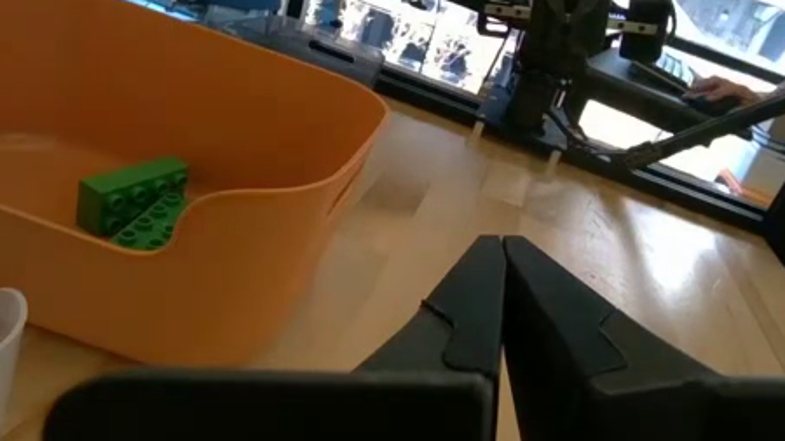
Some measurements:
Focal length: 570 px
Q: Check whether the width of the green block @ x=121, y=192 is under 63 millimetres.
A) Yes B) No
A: A) Yes
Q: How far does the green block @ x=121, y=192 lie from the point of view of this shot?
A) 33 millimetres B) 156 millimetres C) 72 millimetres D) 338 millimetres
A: D) 338 millimetres
